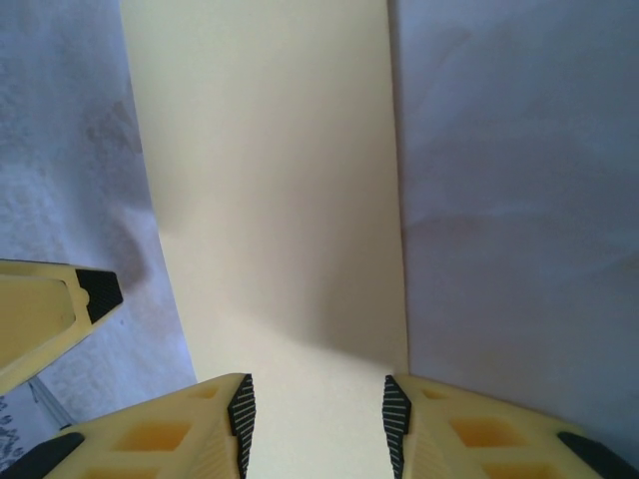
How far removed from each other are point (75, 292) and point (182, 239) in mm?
56

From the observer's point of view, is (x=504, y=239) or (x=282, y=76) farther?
(x=282, y=76)

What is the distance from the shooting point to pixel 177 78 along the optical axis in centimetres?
11.6

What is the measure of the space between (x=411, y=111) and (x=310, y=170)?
0.029 metres

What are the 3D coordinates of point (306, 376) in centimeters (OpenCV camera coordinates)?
(-0.4, 3.8, 11.3)

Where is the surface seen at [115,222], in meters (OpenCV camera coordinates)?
(-0.095, -0.010, 0.181)

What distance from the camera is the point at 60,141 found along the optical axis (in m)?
0.202

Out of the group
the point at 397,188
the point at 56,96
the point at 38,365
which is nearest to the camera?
the point at 397,188

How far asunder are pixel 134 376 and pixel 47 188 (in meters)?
0.129

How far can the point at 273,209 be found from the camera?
0.103 m

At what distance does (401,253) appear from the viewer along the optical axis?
80 millimetres

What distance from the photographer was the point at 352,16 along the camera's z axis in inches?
2.86

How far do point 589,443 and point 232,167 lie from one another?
0.098 meters

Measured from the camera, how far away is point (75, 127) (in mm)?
183

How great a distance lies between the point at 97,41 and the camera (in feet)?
0.473

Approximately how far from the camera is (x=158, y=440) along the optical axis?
2.86 inches

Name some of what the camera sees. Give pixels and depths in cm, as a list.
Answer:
- sheet [270, 180]: 10.1 cm

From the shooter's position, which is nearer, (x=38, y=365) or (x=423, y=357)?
(x=423, y=357)
